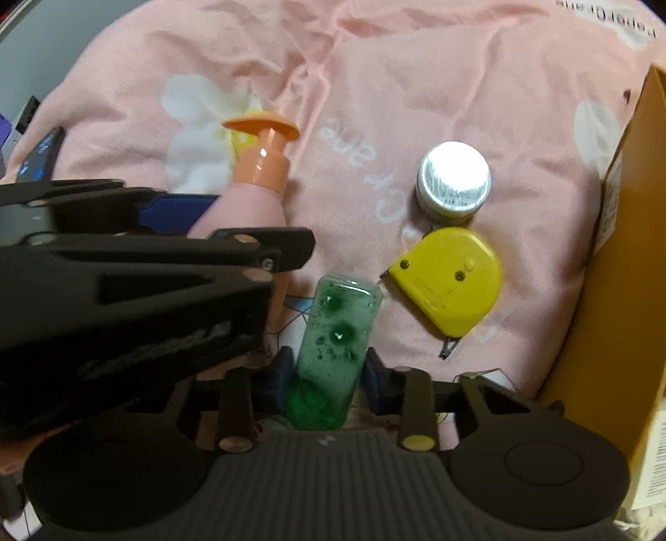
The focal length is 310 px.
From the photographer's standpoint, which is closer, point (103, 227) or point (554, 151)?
point (103, 227)

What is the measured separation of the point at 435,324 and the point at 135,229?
0.492ft

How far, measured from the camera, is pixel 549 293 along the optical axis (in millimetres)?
138

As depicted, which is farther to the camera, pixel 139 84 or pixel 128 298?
pixel 139 84

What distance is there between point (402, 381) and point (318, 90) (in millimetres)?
208

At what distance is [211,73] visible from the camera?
0.169 meters

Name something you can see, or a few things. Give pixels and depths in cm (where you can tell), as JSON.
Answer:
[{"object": "green bottle", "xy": [335, 345], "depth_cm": 11.5}, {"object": "small jar", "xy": [453, 180], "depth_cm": 14.5}, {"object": "orange box", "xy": [612, 299]}, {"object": "yellow tape measure", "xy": [448, 279], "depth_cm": 14.8}]

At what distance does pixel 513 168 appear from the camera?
15.7 centimetres

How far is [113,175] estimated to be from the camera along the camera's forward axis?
0.440 feet

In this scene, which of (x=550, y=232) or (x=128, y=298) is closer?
(x=128, y=298)

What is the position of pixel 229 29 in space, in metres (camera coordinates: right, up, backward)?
(-0.073, 0.187, -0.167)

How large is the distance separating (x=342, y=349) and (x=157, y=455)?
7.8cm

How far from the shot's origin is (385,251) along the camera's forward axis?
0.553 feet

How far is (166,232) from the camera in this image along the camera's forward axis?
127 mm

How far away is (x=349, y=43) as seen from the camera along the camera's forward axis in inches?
8.32

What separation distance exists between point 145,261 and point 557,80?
10.35 inches

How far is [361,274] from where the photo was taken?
168 mm

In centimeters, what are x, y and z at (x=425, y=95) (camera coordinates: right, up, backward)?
(6.7, 12.7, -18.0)
